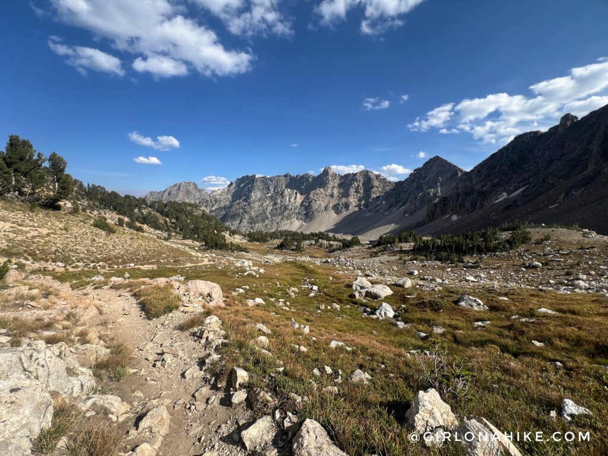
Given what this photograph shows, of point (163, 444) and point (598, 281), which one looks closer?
point (163, 444)

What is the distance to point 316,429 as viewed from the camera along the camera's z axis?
477cm

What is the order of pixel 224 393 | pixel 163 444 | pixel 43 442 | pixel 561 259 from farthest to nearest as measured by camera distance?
pixel 561 259 → pixel 224 393 → pixel 163 444 → pixel 43 442

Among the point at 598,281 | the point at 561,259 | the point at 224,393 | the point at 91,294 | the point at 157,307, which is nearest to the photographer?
the point at 224,393

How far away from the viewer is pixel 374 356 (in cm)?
988

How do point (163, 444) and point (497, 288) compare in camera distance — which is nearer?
point (163, 444)

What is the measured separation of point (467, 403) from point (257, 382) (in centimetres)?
579

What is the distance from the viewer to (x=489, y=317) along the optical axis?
17359mm

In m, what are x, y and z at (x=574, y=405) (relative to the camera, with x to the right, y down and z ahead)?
(6.99, 4.58, 5.83)

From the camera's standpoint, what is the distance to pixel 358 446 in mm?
4441

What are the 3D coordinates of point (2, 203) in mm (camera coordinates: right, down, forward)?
(-54592, -4357, 40906)

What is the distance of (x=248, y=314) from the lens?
44.4 ft

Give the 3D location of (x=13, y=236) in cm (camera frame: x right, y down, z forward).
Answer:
(-4163, 115, 3241)

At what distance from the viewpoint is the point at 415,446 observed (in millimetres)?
4508

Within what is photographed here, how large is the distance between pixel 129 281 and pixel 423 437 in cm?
2314

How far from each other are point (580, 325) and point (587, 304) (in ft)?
29.7

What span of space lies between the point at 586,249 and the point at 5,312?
69498 mm

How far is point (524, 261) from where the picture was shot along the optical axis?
41.2 metres

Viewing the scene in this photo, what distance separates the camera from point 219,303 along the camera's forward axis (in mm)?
15914

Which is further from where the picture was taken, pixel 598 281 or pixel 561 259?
pixel 561 259

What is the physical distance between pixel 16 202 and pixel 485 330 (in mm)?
78523

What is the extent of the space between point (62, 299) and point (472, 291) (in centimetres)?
3707

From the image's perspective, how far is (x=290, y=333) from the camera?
37.3ft
